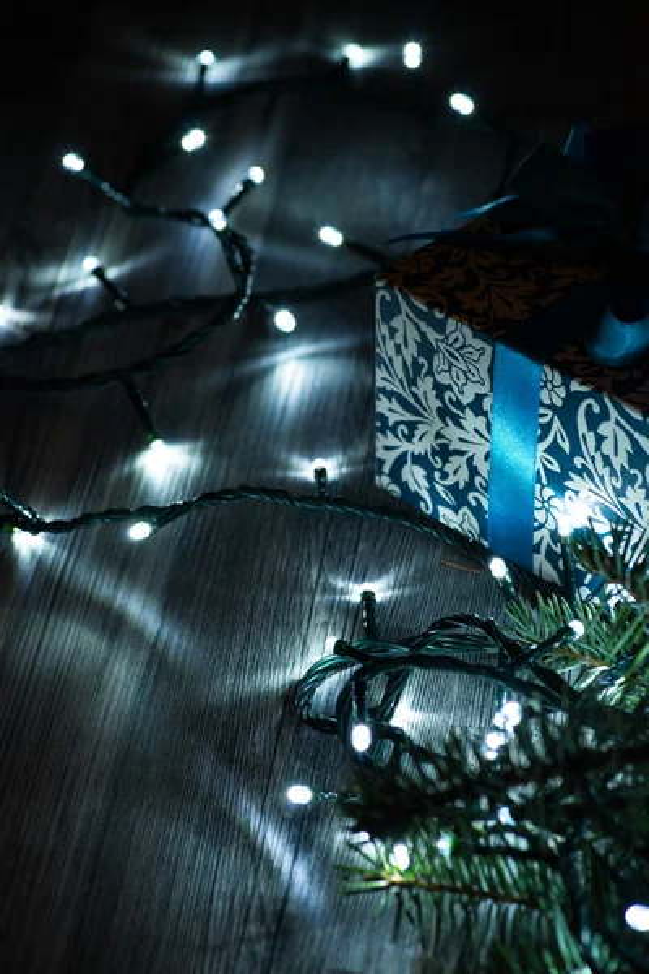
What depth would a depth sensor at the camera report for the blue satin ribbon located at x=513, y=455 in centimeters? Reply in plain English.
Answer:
It's 74.1 centimeters away.
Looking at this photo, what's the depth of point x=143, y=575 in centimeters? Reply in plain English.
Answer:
About 79.1 centimeters.
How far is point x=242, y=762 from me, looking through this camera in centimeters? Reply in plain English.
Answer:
About 71.4 centimeters from the camera.
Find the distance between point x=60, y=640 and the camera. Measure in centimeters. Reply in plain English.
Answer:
About 76.5 centimeters.
